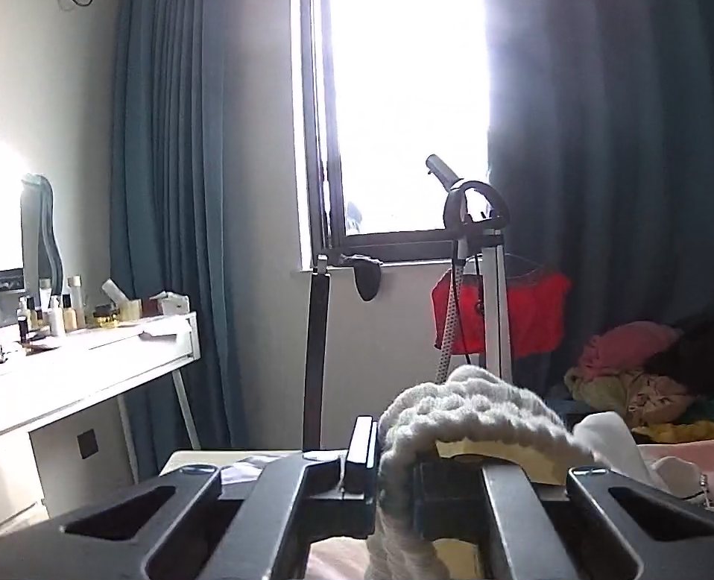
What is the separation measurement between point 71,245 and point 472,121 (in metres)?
1.465

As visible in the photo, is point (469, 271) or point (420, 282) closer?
point (469, 271)

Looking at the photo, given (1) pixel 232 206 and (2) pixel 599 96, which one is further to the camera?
(1) pixel 232 206

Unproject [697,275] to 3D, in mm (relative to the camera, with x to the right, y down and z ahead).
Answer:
(1065, -50, 1531)

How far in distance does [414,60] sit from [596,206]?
81.2 centimetres

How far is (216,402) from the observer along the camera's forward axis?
6.434ft

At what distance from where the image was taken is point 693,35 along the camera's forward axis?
56.51 inches

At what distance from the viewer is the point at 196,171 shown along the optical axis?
1.895 meters

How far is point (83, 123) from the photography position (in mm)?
1921

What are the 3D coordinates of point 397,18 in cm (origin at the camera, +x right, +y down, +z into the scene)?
(13.3, -97.4, 184.2)

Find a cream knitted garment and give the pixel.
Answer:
[472, 413]

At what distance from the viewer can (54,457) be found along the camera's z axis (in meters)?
1.645

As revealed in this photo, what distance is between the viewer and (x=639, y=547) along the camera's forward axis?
0.210 ft

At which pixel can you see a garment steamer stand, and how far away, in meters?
(495, 314), 1.316 meters

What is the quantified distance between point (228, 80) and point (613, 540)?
209.9cm

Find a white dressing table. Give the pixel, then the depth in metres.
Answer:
(37,376), 1.189 metres

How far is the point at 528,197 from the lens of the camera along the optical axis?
5.362 ft

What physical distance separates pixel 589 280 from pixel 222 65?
1.487 metres

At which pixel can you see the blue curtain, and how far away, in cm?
(685, 115), 149.2 cm

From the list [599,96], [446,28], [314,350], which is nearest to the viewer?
[314,350]

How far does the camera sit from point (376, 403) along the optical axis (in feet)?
6.260
